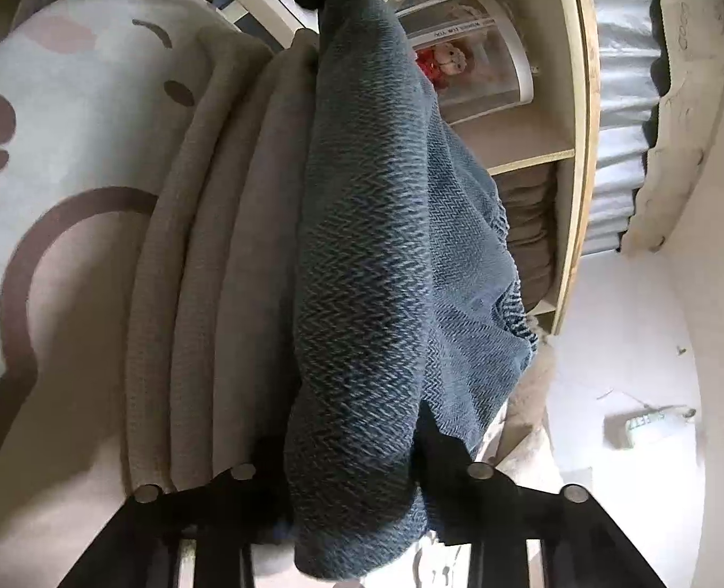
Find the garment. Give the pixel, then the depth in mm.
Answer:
(374, 256), 80 mm

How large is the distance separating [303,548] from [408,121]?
123 mm

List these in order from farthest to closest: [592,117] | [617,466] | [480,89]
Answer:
[617,466]
[480,89]
[592,117]

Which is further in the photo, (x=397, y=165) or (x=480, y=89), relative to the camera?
(x=480, y=89)

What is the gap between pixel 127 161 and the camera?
10.4cm

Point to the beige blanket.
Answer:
(209, 278)

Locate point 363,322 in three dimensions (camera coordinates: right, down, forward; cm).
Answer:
(0.0, 0.7, 7.8)

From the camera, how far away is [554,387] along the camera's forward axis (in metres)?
1.10

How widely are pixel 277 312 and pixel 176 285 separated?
0.05m

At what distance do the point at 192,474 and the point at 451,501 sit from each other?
7.8cm

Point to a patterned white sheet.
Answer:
[38,117]

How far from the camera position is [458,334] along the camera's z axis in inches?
7.22

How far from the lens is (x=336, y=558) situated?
0.06 meters

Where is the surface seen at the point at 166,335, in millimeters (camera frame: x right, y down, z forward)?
(-66, 13, 97)

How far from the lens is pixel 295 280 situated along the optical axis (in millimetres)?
88

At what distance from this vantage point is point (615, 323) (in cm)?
105.8

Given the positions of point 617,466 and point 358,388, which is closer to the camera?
point 358,388

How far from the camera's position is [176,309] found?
0.10m

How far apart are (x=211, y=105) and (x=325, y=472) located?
0.518ft

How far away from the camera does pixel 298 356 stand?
8.1 centimetres
